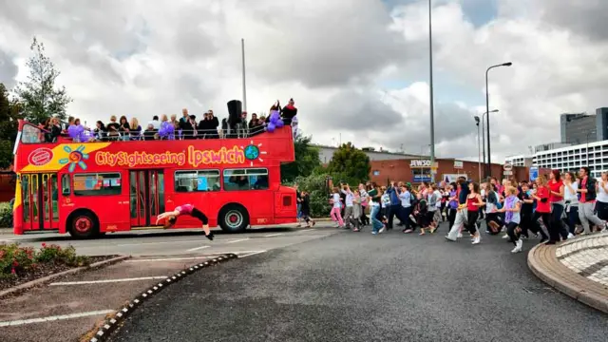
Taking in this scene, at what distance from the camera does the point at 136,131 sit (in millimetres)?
19141

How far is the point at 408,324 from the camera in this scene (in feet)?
18.7

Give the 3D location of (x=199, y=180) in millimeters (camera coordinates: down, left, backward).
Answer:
(367, 3860, -18922)

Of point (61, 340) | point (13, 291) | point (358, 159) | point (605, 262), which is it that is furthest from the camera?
point (358, 159)

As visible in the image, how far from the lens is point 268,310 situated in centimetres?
636

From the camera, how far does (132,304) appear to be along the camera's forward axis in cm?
645

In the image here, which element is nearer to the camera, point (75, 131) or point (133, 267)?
point (133, 267)

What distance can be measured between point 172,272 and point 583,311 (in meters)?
6.25

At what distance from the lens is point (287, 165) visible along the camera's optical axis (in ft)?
213

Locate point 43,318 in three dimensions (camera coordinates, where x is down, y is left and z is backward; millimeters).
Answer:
(1671, 2949, -5820)

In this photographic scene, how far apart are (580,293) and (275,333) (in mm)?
4287

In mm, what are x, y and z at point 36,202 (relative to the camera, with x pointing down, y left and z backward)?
(1115, 9370, -18031)

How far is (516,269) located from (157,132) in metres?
13.7

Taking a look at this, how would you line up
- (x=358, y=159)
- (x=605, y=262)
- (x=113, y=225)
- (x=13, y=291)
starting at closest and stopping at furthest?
(x=13, y=291), (x=605, y=262), (x=113, y=225), (x=358, y=159)

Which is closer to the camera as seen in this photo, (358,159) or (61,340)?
(61,340)

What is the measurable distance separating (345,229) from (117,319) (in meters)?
14.9

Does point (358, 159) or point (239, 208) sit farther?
point (358, 159)

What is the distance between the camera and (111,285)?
773 centimetres

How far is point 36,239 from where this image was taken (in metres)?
19.5

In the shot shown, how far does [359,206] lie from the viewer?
1981cm

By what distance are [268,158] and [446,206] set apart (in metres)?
7.66

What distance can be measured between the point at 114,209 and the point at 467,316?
15.2m

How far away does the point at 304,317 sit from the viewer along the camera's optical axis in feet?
19.7
